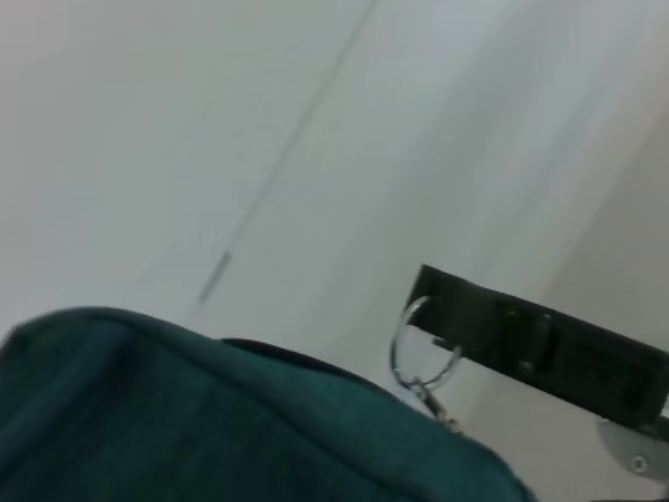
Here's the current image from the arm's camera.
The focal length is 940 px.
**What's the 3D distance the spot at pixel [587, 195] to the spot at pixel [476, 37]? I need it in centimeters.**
71.1 centimeters

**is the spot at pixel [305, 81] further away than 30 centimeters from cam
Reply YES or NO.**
YES

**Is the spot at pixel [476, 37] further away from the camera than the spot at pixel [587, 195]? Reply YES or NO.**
NO

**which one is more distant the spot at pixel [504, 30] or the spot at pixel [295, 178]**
the spot at pixel [504, 30]

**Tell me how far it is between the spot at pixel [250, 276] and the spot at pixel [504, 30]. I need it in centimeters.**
33.9 centimeters

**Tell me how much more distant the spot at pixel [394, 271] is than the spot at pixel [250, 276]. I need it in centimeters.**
23.2 centimeters

